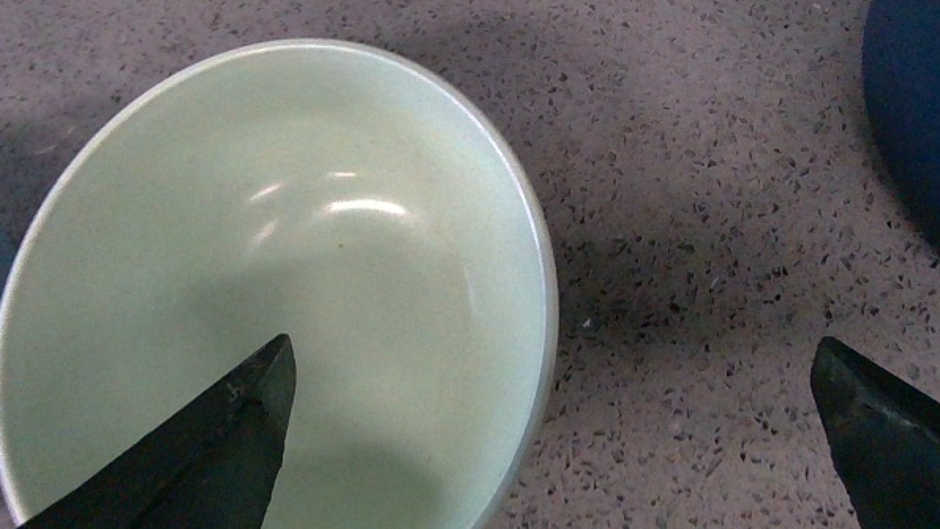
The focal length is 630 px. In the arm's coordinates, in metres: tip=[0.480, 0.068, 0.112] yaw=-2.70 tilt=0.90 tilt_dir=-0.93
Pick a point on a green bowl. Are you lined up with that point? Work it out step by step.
Green bowl: at (313, 191)
Spot straight below the gripper: (553, 366)
Error right in the picture ≈ -0.074 m
Error up in the picture ≈ 0.055 m
Picture right, in the arm's axes = (cos(yaw), sin(yaw)) = (cos(-2.70), sin(-2.70)) = (-0.904, -0.427)
Picture up, in the arm's axes = (-sin(yaw), cos(yaw)) = (0.427, -0.904)
Move = error right · picture right + error up · picture up = -0.074 · (-0.904, -0.427) + 0.055 · (0.427, -0.904) = (0.090, -0.018) m
Target = tip + move = (0.480, 0.068) + (0.090, -0.018) = (0.570, 0.050) m
Distance to move = √(0.090² + (-0.018)²) = 0.092 m
Lined up (within 0.02 m)? 0.092 ≥ 0.02, so no
